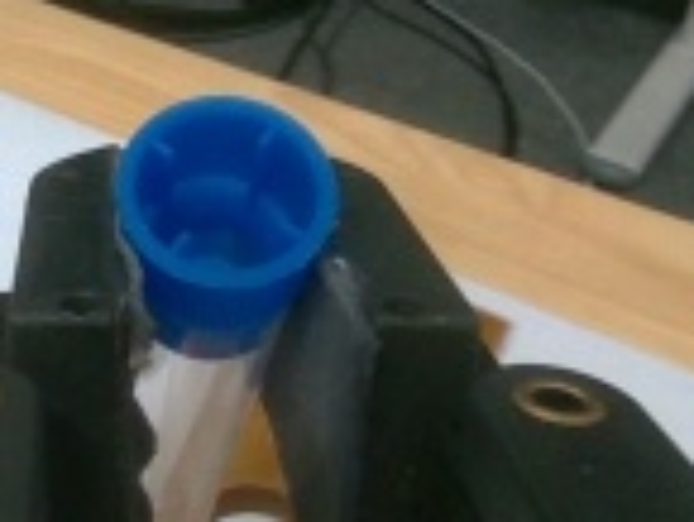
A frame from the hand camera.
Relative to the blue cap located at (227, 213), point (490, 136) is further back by 143.9 cm.
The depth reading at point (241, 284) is 8.5 cm.
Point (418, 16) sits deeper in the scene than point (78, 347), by 168.9 cm.
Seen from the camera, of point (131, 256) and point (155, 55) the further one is point (155, 55).
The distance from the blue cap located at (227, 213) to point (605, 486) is 4.2 cm.
